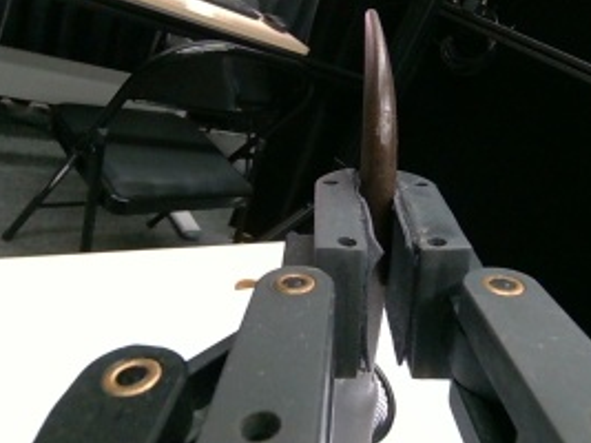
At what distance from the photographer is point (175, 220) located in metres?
1.672

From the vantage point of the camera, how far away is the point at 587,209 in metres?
1.044

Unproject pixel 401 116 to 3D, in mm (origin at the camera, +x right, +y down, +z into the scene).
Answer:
(326, -322, 1442)

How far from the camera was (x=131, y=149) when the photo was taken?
112.8cm

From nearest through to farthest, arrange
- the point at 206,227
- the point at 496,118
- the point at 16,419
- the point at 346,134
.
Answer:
the point at 16,419 < the point at 496,118 < the point at 346,134 < the point at 206,227

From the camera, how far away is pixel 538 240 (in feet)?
3.716

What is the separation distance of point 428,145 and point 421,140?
2.8cm

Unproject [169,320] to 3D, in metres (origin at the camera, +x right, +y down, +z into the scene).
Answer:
(-0.107, 0.085, 0.427)

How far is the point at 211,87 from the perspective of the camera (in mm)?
1008

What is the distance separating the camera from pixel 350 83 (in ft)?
4.401

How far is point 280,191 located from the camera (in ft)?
5.141

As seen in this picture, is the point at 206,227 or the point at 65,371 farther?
the point at 206,227

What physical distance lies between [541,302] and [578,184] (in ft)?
3.850

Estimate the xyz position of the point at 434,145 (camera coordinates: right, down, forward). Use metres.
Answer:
(0.403, -0.221, 1.353)

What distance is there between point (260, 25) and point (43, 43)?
0.775 m

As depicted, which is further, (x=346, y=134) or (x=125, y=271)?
(x=346, y=134)

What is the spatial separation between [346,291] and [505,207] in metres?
1.238

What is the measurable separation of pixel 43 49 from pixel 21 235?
0.678 m

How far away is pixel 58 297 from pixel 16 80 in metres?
1.278

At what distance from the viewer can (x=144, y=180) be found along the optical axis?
104.1 centimetres

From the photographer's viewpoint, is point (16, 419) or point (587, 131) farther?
point (587, 131)

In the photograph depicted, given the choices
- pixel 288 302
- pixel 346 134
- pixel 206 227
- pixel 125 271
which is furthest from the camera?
pixel 206 227

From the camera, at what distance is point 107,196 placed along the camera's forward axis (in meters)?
1.003
